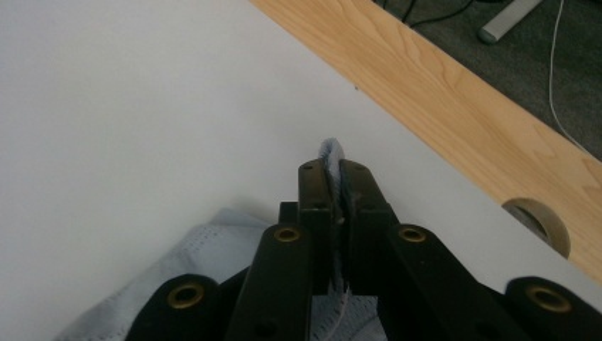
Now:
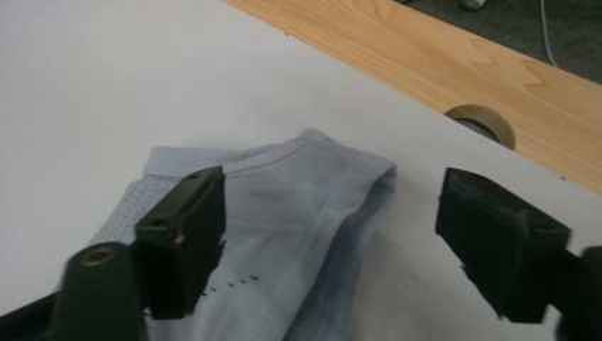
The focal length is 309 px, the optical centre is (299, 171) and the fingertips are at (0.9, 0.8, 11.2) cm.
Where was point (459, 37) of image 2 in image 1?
[523, 120]
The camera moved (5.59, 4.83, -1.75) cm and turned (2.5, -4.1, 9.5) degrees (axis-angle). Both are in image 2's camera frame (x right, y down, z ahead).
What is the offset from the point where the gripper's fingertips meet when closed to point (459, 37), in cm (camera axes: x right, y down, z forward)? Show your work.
In image 1: (523, 120)
Lens distortion: small
With the camera's turn undone = (523, 120) rotated by (-2.5, 4.1, -9.5) degrees = (545, 92)
Parallax in x = 545 - 459 = 86 px
Pixels from centre = 545 - 299 = 246 px
Depth = (focal length × move right - pixels from centre × move ahead) / parallax = (309 × 5.59 - 246 × (-1.75)) / 86 = (1727.31 - (-430.5)) / 86 = 2157.81 / 86 = 25.1 cm
Right of the camera ≈ 13.1 cm
Down from the camera ≈ -11.0 cm
Offset = (right, down, depth) - fingertips = (13.1, -11.0, 25.1) - (0.9, 0.8, 11.2) = (12.2, -11.8, 13.9) cm
If I closed now, would that point be between the fingertips? no
